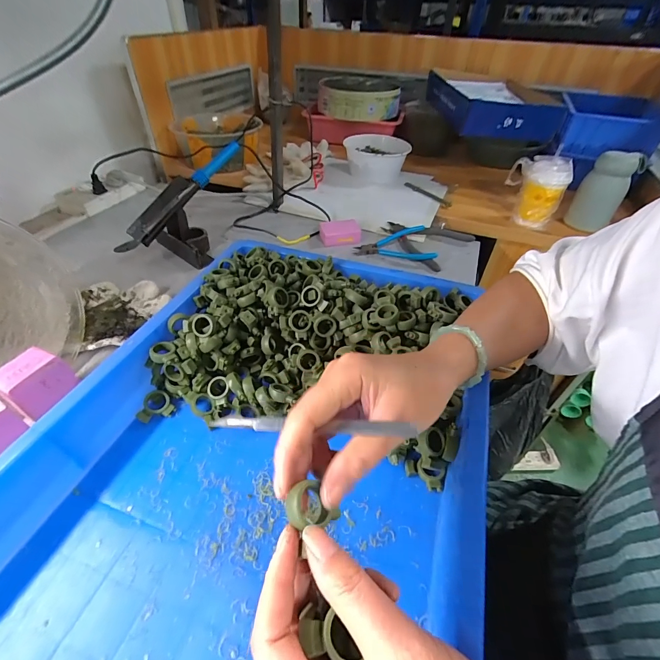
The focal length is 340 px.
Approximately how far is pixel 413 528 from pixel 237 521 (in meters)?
0.157

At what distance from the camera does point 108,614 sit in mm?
262

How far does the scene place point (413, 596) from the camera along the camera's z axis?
269 millimetres

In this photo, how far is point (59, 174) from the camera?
33.07 inches

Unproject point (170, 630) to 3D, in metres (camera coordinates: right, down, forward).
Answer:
(-0.120, 0.225, 0.256)

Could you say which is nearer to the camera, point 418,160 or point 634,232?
point 634,232

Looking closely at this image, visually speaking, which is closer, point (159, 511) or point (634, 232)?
point (634, 232)

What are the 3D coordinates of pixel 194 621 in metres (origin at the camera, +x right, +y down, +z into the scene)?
(-0.103, 0.221, 0.259)

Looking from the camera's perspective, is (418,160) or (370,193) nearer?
(370,193)

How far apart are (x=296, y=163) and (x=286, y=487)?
2.832 ft

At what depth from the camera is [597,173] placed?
25.78 inches

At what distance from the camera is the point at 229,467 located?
34.0 centimetres

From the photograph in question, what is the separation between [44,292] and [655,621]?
0.616 m

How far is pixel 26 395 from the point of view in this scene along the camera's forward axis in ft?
1.148

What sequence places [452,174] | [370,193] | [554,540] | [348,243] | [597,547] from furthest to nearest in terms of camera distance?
[452,174] → [370,193] → [348,243] → [554,540] → [597,547]

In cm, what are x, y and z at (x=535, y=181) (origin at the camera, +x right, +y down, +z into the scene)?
(39.5, -28.5, 65.6)

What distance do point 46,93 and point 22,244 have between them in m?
0.662

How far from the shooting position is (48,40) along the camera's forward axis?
2.225 feet

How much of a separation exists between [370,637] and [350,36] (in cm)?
138.4

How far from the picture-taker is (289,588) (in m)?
0.164

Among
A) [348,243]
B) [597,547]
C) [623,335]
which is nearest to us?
[597,547]

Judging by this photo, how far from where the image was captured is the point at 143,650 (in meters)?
0.247
